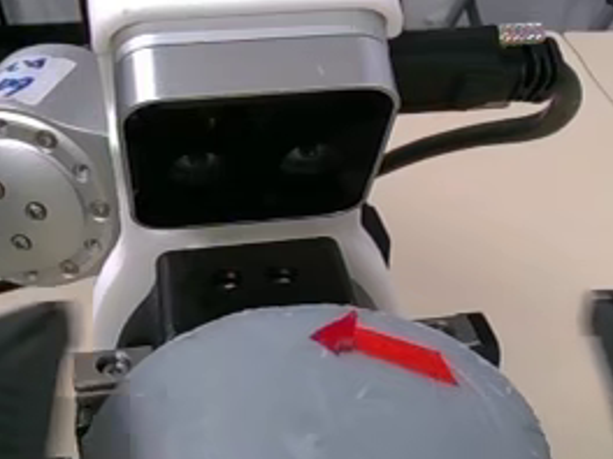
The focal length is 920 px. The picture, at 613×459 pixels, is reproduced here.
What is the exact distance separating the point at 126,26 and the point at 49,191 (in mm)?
105

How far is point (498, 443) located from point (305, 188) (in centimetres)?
8.0

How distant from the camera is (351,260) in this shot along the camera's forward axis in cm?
17.3

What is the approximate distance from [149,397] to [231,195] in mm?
68

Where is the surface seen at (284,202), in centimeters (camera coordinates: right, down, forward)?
(-0.4, -0.4, 15.8)

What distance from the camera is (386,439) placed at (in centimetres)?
8.2

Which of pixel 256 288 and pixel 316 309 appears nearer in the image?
pixel 316 309

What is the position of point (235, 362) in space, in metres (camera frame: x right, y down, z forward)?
(-0.007, 0.013, 0.090)

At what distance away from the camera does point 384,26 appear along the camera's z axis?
0.141 metres

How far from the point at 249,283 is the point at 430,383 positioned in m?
0.077

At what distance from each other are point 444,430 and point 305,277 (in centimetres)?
8.3

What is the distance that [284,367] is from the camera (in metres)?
0.089

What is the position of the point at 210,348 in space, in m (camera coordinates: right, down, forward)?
(-0.010, 0.012, 0.092)

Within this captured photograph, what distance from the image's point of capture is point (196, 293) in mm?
158

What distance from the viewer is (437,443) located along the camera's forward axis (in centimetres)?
8.2

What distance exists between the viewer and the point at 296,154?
145mm

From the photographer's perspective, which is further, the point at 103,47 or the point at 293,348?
the point at 103,47

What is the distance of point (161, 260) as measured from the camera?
16.5 centimetres

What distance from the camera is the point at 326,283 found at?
6.44 inches

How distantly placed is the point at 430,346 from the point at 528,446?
1.4 centimetres

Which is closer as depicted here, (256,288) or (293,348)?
(293,348)
